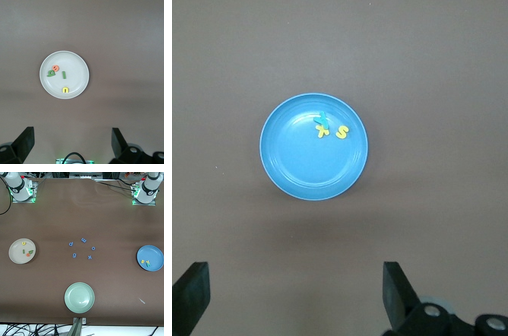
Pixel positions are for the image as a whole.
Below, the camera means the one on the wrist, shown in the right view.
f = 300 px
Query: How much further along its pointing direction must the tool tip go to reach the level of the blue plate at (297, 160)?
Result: 39.7cm.
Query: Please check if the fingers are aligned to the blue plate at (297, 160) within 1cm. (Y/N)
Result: N.
